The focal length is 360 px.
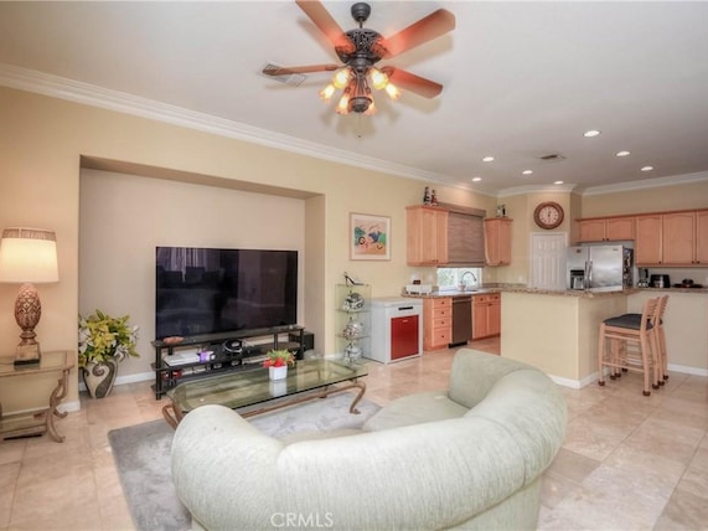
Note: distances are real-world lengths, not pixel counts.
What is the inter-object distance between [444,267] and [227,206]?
3937 millimetres

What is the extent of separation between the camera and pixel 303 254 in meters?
5.10

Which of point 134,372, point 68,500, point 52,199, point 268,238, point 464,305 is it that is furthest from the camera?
point 464,305

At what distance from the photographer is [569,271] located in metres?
6.53

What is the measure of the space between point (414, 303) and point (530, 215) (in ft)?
11.4

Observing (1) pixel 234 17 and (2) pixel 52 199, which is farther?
(2) pixel 52 199

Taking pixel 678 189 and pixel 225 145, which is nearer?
pixel 225 145

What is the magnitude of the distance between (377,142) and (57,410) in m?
4.16

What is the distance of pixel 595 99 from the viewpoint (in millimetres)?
3313

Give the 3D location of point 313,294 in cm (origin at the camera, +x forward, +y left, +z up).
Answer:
(489, 56, -40)

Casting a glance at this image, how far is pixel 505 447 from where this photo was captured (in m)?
1.05

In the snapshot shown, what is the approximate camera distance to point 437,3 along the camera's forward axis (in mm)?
2096

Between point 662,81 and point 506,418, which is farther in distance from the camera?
point 662,81

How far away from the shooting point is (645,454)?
2.53 metres

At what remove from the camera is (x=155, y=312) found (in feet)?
12.3

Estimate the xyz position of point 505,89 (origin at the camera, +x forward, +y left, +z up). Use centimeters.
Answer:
(311, -129, 150)

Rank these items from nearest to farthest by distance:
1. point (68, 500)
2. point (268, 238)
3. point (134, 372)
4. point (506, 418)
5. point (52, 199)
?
point (506, 418) → point (68, 500) → point (52, 199) → point (134, 372) → point (268, 238)

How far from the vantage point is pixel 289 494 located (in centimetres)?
83

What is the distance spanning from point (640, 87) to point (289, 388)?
3.80 meters

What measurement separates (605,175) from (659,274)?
2068 mm

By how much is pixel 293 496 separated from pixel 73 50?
3.25m

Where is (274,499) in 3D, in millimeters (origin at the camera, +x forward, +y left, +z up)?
(830, 185, -542)

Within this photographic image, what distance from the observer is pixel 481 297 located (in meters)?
6.23
